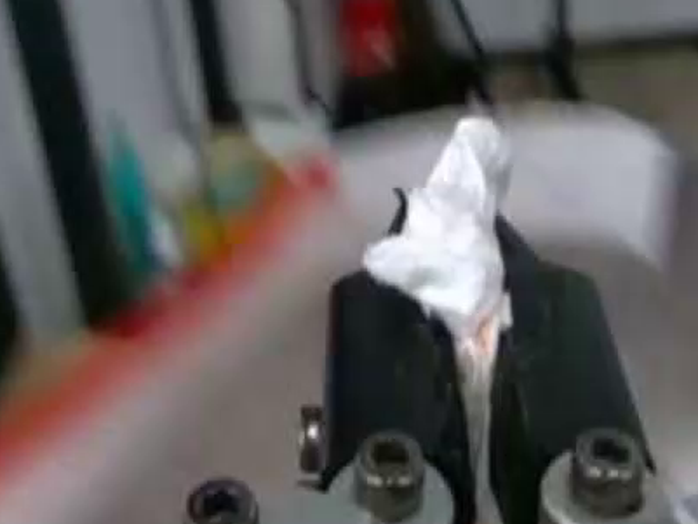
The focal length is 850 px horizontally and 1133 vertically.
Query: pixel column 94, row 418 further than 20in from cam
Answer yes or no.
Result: no
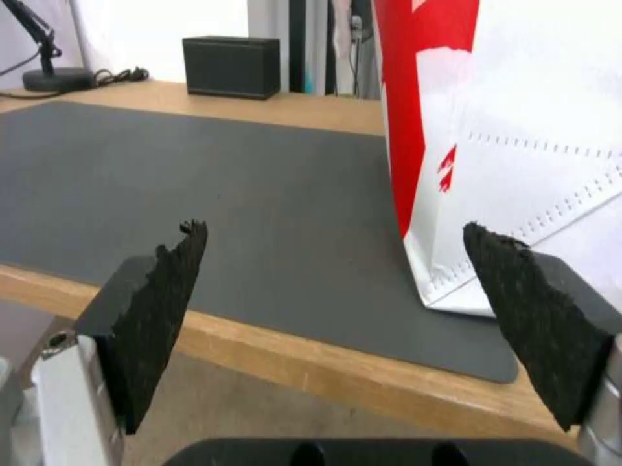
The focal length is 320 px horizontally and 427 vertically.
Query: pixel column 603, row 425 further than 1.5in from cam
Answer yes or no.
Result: yes
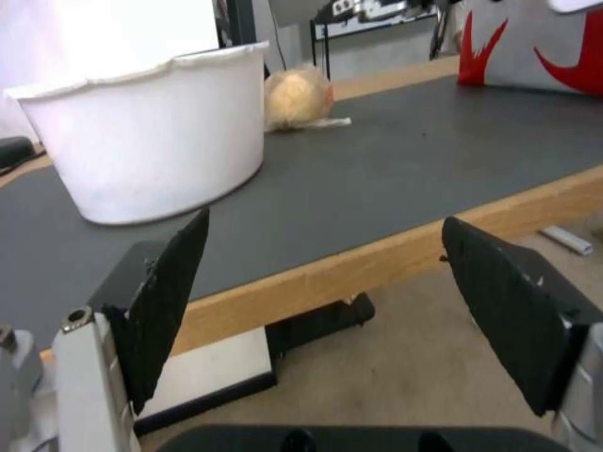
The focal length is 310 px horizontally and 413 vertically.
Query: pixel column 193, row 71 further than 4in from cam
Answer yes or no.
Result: yes
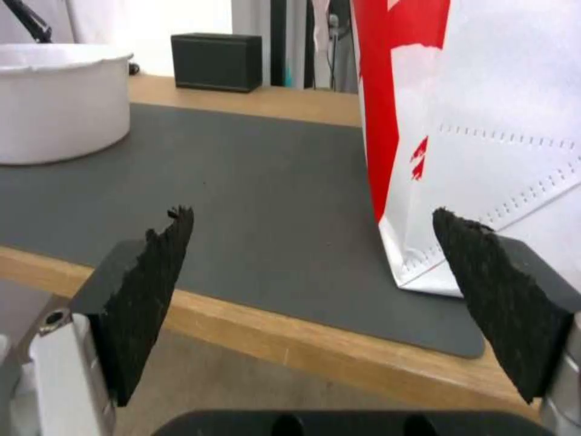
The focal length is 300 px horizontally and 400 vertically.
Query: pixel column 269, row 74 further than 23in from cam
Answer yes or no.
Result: yes
